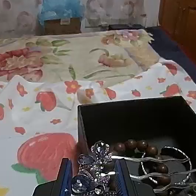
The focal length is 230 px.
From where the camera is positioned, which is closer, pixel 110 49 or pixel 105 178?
pixel 105 178

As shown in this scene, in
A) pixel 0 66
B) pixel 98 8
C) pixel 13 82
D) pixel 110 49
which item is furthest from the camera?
pixel 98 8

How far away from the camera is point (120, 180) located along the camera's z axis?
0.099m

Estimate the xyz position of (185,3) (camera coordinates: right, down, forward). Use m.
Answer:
(0.752, -0.826, 1.745)

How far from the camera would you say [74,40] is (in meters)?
1.214

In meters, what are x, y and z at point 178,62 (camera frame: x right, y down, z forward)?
(0.399, -0.179, 1.077)

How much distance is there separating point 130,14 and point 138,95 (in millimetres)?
1429

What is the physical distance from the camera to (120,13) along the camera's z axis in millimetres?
2004

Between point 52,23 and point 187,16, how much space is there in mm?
1134

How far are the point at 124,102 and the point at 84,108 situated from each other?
0.146ft

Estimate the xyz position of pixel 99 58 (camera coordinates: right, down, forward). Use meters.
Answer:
(0.006, -0.191, 1.087)

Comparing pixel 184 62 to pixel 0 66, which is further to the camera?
pixel 184 62

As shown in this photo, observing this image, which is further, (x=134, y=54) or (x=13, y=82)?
(x=134, y=54)

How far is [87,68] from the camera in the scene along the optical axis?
3.330 feet

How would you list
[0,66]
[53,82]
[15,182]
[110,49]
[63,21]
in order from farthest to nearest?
[63,21], [110,49], [0,66], [53,82], [15,182]

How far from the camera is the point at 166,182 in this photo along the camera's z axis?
0.204m

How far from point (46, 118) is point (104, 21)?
1.551 meters

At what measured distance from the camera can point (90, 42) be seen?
3.975ft

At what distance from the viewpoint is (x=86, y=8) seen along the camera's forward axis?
193.2 cm

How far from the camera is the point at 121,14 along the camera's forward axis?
79.02 inches

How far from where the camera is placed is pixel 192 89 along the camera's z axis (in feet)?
2.899

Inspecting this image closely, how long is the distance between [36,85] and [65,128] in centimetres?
25.5

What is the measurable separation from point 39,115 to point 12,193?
50.2 centimetres
